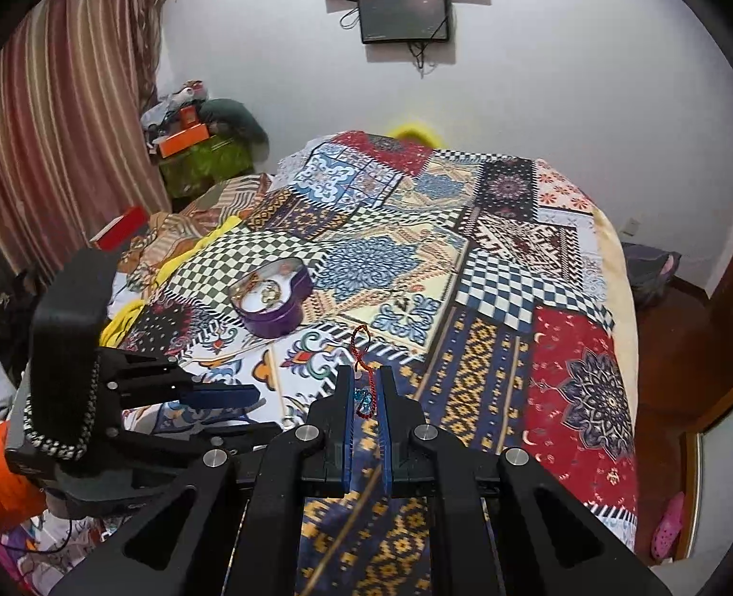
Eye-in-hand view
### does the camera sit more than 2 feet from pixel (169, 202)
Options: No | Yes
Yes

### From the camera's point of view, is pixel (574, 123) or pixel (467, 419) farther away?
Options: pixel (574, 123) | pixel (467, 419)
pixel (574, 123)

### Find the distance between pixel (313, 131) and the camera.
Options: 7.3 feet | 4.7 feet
4.7 feet

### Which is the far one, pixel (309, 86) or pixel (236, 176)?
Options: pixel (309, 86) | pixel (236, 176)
pixel (236, 176)

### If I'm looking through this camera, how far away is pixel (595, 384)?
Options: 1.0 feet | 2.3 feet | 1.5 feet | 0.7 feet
0.7 feet

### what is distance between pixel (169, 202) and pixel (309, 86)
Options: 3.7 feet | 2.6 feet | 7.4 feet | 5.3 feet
3.7 feet

